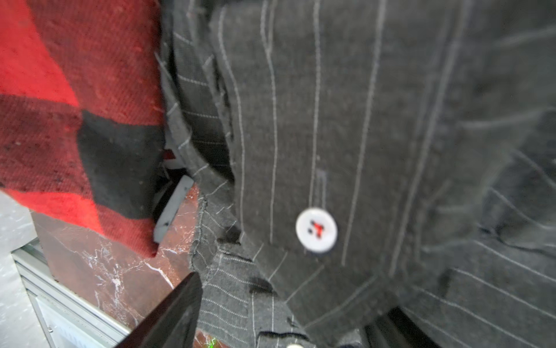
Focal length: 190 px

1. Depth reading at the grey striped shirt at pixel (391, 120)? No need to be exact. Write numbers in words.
two inches
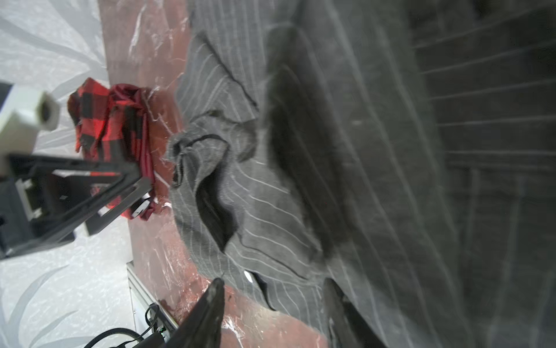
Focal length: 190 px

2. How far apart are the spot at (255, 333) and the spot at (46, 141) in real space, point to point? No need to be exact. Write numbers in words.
twenty-five inches
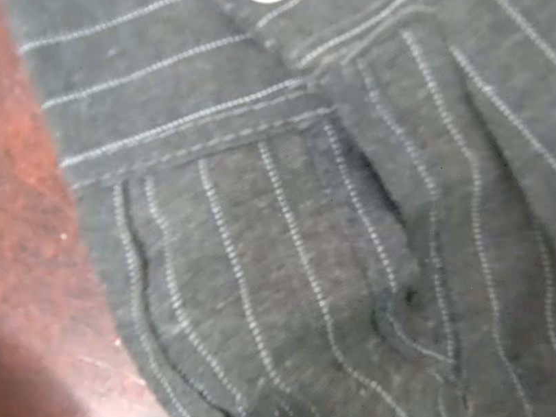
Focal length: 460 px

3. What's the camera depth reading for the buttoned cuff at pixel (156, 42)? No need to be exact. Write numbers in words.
four inches
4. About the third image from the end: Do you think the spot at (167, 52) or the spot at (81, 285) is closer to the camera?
the spot at (167, 52)
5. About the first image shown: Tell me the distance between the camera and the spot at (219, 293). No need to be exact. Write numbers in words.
five inches
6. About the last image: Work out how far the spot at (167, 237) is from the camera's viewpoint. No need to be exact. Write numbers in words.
four inches
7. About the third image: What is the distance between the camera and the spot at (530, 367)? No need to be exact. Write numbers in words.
three inches
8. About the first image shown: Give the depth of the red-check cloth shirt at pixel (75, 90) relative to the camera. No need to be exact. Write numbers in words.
three inches
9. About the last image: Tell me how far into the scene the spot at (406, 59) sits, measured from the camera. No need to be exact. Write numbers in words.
three inches
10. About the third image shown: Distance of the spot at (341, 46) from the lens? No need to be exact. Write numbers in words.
four inches
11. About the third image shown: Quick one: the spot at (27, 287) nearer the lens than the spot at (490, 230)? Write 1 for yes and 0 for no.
0
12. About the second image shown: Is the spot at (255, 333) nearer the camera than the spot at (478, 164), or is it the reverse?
the spot at (478, 164)
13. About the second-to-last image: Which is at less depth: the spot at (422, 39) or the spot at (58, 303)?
the spot at (422, 39)
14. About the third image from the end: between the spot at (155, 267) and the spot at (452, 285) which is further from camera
the spot at (155, 267)
